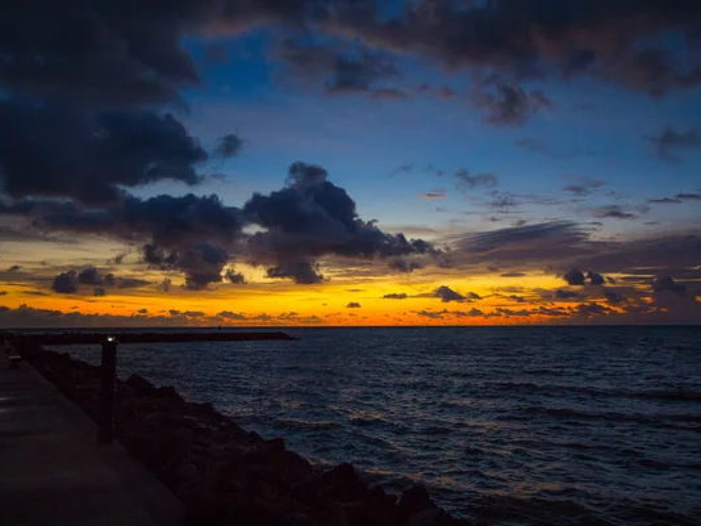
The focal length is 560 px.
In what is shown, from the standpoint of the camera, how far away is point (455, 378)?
1569 inches

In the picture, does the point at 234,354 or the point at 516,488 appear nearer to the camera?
the point at 516,488

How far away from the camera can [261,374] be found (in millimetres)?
43150

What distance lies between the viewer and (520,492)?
39.3 feet

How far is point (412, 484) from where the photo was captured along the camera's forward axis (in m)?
12.6

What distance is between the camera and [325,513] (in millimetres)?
7580

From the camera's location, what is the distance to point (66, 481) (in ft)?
24.2

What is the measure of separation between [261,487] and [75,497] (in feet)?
8.49

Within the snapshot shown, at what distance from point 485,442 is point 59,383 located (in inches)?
541

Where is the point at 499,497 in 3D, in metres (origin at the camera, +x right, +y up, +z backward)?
(3.12, -4.94, -11.64)

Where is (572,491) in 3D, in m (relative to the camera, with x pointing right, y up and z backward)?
(4.85, -4.99, -12.07)

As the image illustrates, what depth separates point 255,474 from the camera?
9.60 meters

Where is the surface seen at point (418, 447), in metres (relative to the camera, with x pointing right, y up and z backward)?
(2.03, -5.49, -16.45)

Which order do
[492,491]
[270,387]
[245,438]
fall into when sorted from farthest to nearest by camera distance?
[270,387] → [245,438] → [492,491]

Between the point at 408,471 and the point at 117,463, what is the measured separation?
7544 mm

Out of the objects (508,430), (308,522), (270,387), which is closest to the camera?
(308,522)

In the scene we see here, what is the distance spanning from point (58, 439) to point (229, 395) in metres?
20.2

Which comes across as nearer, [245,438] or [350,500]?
[350,500]

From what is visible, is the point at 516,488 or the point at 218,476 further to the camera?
the point at 516,488

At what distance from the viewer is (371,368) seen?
49.4m

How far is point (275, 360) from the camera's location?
6233cm

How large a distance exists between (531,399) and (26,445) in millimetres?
23730

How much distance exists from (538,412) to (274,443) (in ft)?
44.7
